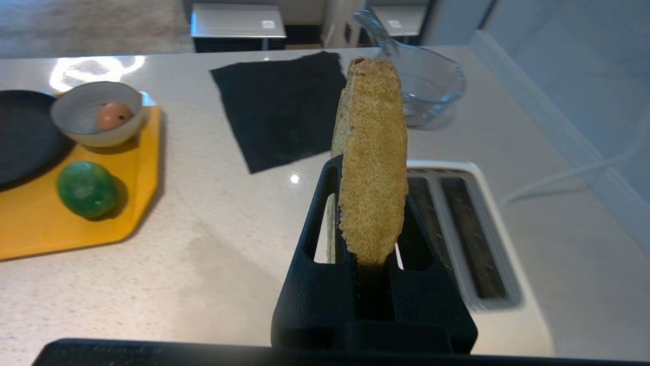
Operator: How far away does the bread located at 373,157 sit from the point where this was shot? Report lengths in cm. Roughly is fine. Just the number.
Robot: 9
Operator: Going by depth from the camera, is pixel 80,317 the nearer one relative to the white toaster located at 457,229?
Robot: No.
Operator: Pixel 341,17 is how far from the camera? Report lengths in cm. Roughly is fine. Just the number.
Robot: 191
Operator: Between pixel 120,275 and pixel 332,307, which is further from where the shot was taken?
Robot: pixel 120,275
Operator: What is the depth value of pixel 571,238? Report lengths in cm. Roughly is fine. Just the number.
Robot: 52
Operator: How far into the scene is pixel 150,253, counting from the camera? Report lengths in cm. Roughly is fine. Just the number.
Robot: 42
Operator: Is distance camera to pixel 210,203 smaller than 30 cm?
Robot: No.
